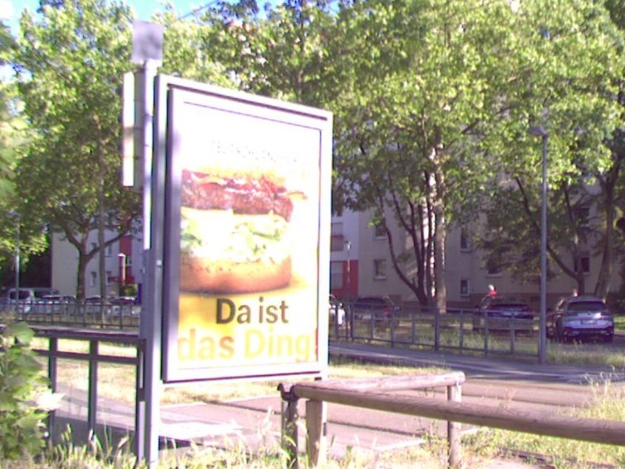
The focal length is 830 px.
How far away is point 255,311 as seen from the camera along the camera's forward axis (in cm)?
590

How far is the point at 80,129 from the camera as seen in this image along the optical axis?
121 ft

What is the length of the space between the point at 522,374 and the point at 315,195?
925cm

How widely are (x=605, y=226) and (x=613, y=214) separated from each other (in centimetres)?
562

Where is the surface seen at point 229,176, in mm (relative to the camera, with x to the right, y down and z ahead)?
(-545, -374, 5823)

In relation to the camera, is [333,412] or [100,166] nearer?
[333,412]

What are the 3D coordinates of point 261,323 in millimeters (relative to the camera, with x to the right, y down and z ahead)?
(-342, 607, 5902)

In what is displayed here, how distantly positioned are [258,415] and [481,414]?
8.47 ft

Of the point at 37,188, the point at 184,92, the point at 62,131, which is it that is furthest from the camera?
the point at 37,188

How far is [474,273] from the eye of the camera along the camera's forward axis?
52643 mm

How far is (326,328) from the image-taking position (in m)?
6.22

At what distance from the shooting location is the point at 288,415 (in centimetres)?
976

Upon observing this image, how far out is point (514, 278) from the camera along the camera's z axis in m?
50.4

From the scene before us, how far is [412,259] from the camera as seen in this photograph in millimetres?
51018

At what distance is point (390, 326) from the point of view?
19019mm

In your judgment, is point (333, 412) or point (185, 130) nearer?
point (185, 130)

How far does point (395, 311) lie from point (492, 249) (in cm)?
2674

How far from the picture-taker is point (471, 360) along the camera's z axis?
16691 millimetres

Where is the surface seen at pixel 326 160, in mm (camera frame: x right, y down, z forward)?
(120, -535, 6373)

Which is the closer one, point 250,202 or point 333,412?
point 250,202

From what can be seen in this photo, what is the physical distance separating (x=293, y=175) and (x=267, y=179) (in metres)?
0.26

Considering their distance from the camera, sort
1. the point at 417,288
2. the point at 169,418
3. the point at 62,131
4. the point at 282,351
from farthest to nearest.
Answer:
1. the point at 417,288
2. the point at 62,131
3. the point at 169,418
4. the point at 282,351

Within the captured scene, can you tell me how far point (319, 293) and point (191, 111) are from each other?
61.8 inches
